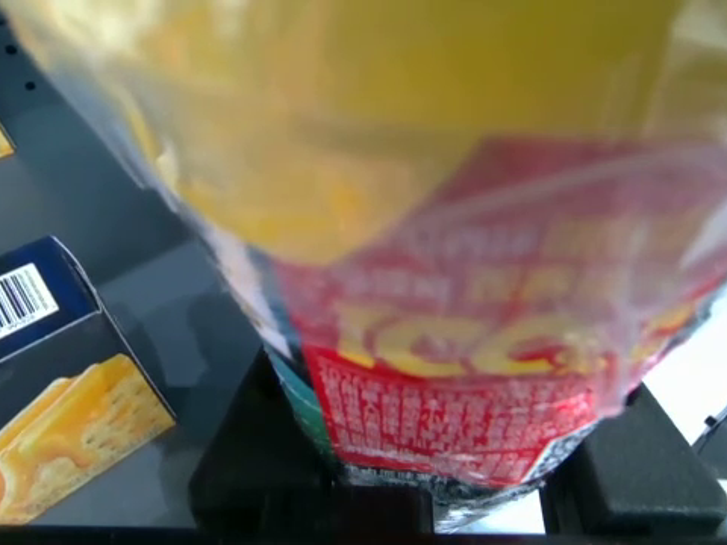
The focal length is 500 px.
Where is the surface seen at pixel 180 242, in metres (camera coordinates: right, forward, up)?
(-0.101, 0.279, 0.016)

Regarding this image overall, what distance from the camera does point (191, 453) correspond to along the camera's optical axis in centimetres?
21.7

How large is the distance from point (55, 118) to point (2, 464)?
0.244m

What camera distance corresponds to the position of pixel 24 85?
0.317 m

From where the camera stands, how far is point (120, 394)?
175 mm

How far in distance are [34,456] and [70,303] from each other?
0.062 metres

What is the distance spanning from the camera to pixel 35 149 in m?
0.308

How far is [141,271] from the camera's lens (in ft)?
0.878

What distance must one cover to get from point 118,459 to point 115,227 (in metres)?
0.131

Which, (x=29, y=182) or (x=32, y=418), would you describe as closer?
(x=32, y=418)

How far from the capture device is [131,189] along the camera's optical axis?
0.299 meters

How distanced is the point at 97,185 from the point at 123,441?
16.6 cm

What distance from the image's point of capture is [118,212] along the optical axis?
28.9cm

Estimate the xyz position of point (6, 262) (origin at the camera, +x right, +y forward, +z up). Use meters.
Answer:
(-0.101, 0.144, 0.003)

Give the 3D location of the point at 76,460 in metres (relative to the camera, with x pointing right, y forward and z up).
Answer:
(-0.106, 0.187, -0.070)

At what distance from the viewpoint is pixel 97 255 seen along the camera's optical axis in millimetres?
272

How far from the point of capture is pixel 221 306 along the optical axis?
0.846ft

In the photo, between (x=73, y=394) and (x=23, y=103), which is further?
(x=23, y=103)

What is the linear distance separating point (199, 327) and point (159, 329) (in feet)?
0.062

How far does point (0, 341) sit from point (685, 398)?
0.493 meters

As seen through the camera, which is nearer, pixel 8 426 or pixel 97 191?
pixel 8 426
